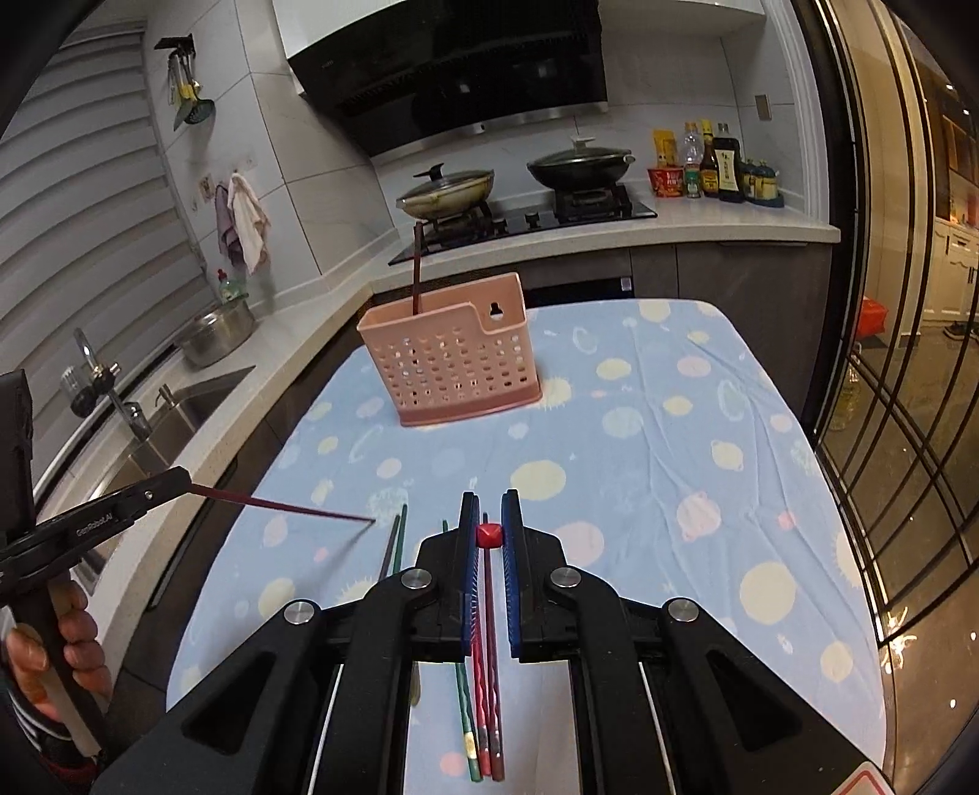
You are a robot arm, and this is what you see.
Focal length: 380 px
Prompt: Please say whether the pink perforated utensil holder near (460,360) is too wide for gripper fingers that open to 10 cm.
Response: Yes

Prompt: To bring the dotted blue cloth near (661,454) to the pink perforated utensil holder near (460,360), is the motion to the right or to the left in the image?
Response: Left

